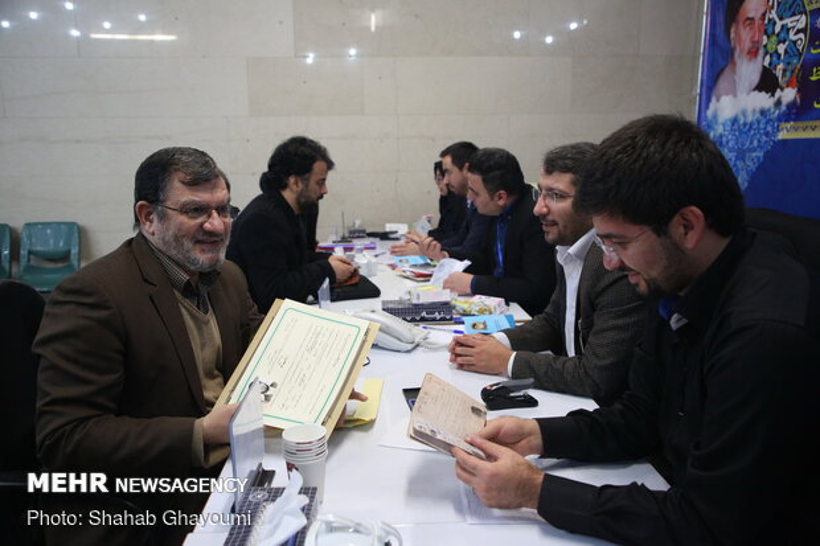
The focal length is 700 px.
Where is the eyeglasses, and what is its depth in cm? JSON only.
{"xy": [205, 212], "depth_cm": 140.7}
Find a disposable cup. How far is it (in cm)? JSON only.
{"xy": [307, 454], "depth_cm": 103.8}
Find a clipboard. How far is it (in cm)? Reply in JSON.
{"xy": [314, 360], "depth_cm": 126.0}
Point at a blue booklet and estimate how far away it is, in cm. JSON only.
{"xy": [488, 323], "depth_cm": 187.8}
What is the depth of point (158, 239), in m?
1.383
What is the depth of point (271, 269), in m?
2.243
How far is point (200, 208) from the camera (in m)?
1.397
